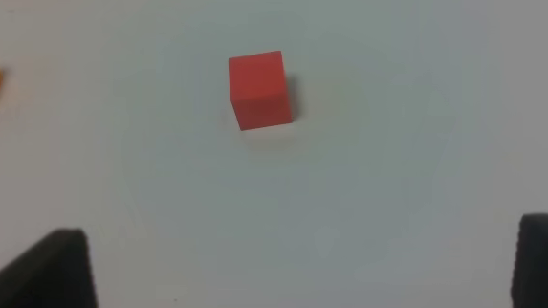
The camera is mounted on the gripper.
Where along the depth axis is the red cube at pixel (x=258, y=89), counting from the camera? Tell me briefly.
The depth of the red cube at pixel (x=258, y=89) is 39.1 cm.
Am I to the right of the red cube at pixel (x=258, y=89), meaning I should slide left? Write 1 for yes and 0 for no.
1
